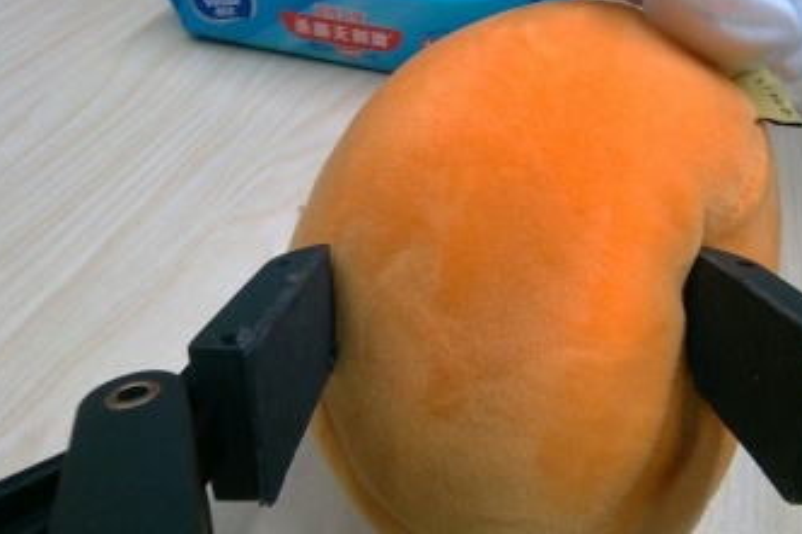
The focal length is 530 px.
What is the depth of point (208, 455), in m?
0.06
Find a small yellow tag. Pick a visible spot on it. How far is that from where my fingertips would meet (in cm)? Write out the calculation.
Where the fingertips would meet: at (503, 279), depth: about 11.4 cm
Small yellow tag: at (771, 95), depth: about 9.5 cm
Forward = object depth - fingertip depth = 9.5 - 11.4 = -1.9 cm
Right of the fingertips: about 4.7 cm
Down from the fingertips: about -3.5 cm
Distance = sqrt(forward^2 + right^2 + down^2) = sqrt((-1.9)^2 + 4.7^2 + (-3.5)^2) = 6.2 cm
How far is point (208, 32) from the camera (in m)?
0.28
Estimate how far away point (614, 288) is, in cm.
7.5
